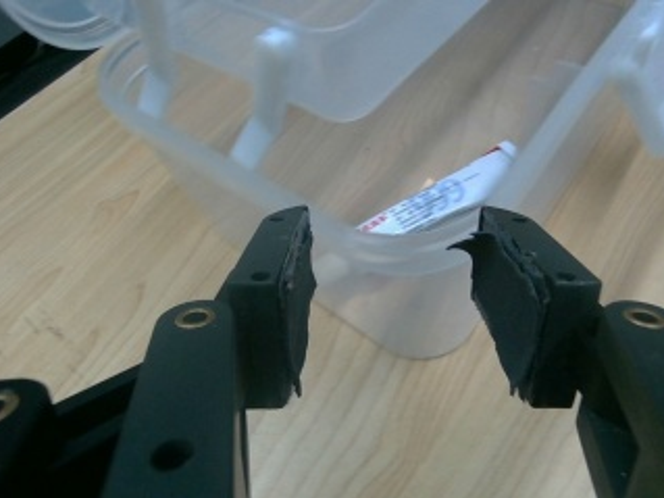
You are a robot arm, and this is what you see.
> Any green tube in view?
No
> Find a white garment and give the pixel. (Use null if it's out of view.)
null
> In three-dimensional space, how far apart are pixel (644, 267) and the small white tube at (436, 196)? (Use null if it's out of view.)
10.7 centimeters
